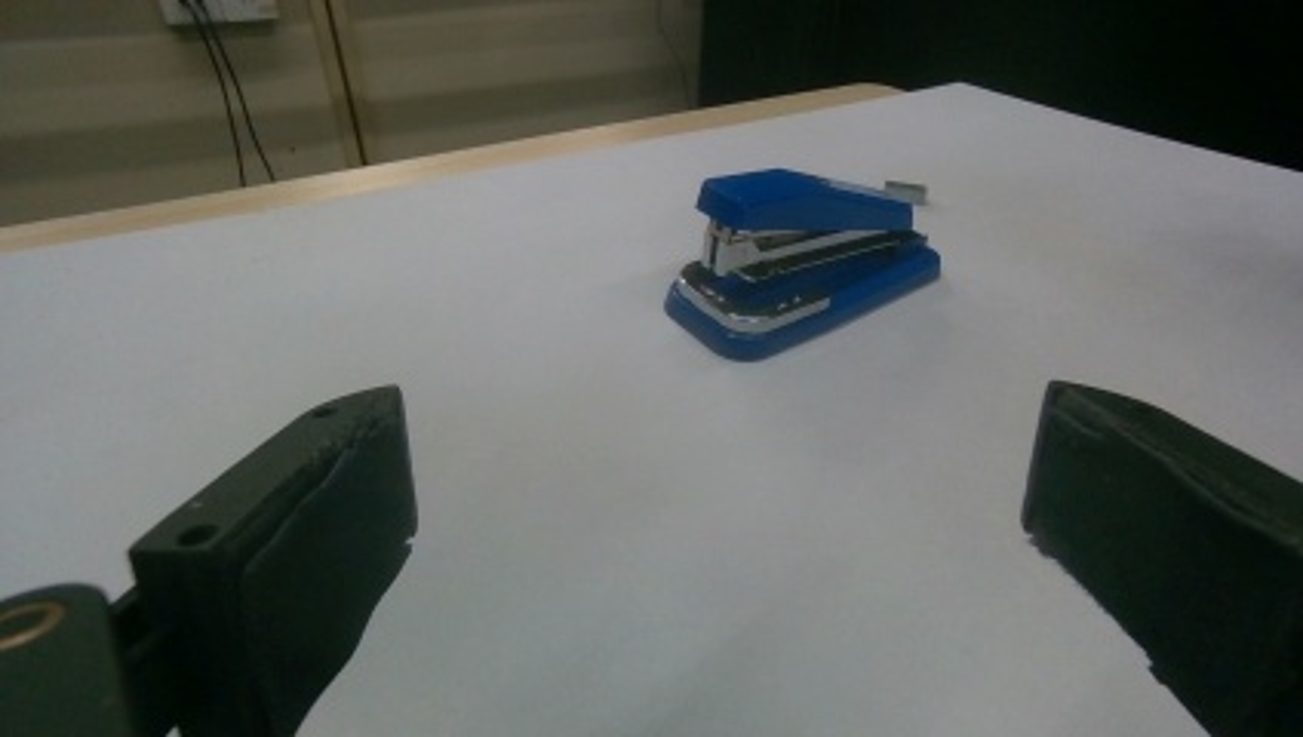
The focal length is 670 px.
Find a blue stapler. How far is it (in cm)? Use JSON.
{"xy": [815, 253], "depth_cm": 28.0}
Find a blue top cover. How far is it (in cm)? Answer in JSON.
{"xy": [775, 198], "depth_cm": 25.0}
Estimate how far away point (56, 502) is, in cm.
19.4
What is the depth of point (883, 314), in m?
0.291
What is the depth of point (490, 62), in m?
1.460
